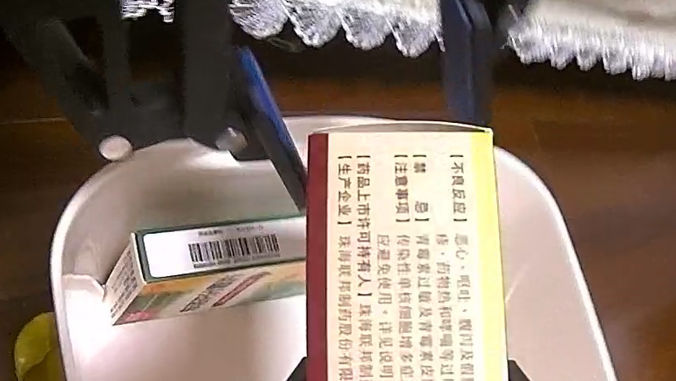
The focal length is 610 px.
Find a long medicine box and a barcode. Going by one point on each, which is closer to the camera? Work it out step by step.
Long medicine box: at (413, 331), depth: about 11.9 cm
Barcode: at (234, 249), depth: about 21.9 cm
Depths: 11.9 < 21.9
Closer to the camera: long medicine box
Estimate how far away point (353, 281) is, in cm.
12.1
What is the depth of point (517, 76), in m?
0.83
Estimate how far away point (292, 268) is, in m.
0.24
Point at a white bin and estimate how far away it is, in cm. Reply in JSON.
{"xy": [575, 289], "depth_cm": 29.0}
